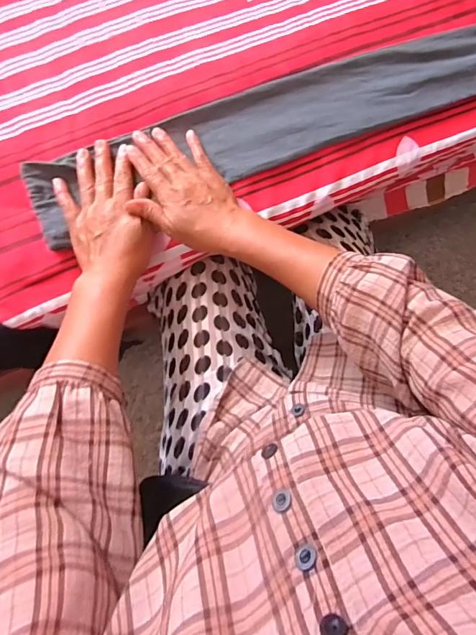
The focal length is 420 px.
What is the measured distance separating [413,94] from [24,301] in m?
0.541

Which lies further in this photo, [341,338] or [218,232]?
[218,232]

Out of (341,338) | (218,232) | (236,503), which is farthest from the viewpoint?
(218,232)

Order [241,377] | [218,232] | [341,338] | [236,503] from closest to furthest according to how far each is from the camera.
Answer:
[236,503], [341,338], [218,232], [241,377]

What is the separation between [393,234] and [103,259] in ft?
2.298

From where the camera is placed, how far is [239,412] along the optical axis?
0.496 m

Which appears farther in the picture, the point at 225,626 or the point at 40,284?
the point at 40,284

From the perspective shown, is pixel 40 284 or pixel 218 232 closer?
pixel 218 232

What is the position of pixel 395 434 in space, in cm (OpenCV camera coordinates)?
(10.9, 7.6, 29.4)

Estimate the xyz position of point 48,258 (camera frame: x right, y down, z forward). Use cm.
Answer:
(-22.0, -7.9, 53.4)

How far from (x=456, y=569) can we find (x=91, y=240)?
1.406ft

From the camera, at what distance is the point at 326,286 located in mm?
404

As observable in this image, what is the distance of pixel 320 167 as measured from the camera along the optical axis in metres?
0.498

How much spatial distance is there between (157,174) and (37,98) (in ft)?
0.655

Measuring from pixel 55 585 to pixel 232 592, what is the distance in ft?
0.353

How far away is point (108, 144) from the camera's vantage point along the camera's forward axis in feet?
1.677

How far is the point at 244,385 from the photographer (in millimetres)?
511

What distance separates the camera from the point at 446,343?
0.318 m

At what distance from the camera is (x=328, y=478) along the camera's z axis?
28.3 cm

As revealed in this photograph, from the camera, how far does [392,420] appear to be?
0.304 meters

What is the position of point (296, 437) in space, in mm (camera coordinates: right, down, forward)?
(45, 80, 316)

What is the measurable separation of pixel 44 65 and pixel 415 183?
1.874 feet

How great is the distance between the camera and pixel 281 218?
0.513 metres
